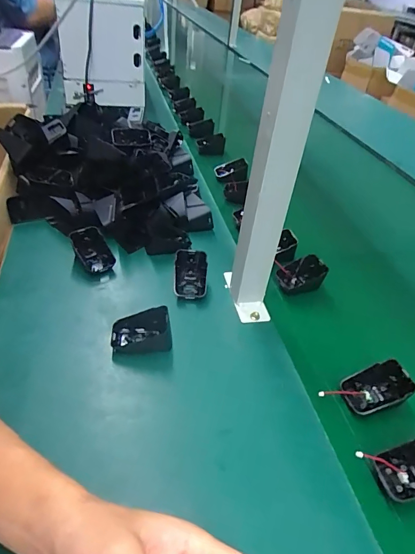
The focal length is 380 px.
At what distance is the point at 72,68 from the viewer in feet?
2.81

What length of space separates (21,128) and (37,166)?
0.06 meters

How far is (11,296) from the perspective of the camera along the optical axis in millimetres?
481

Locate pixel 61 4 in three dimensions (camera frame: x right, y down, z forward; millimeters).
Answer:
(-293, -545, 756)

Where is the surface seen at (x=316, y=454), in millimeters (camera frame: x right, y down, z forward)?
(108, 175, 385)

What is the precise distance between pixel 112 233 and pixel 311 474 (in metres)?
0.41

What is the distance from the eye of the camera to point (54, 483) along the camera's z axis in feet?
0.86

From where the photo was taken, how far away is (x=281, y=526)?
34.5 centimetres

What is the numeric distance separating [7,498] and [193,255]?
361 millimetres

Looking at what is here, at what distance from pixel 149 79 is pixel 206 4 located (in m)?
1.58

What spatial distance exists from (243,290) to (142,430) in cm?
22.3

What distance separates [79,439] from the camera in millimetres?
384

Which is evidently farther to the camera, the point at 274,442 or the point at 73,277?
the point at 73,277

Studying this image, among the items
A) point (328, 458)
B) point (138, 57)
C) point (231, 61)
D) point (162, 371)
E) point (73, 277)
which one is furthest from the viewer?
point (231, 61)

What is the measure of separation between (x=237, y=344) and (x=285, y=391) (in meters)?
0.08

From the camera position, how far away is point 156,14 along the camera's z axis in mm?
1524

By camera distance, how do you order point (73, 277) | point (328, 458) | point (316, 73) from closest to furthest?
point (328, 458)
point (73, 277)
point (316, 73)

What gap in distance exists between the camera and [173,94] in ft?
3.65

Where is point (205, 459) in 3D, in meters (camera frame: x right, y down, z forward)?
(-0.002, 0.178, 0.380)

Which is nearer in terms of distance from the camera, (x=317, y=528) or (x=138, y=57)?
(x=317, y=528)

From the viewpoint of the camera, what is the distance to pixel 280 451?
15.28 inches

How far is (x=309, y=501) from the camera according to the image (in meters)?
0.36

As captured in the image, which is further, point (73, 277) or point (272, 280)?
point (272, 280)
